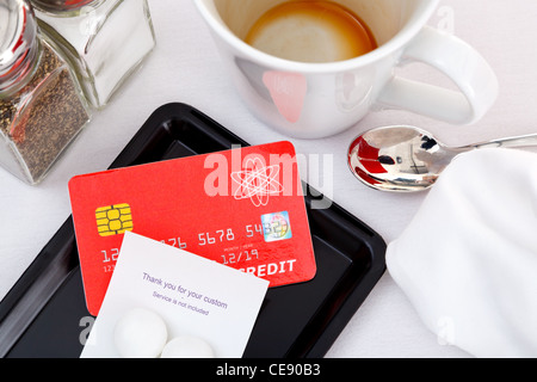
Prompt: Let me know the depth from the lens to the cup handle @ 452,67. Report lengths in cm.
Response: 31.1 cm.

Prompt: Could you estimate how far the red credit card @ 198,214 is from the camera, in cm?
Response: 35.9 cm.

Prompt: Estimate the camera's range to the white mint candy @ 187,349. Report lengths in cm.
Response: 33.8 cm.

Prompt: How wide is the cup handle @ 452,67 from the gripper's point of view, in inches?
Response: 1.4 in.

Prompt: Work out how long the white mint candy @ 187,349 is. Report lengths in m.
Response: 0.017 m.

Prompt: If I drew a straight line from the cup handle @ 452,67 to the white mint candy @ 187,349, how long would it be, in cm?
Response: 13.3 cm.

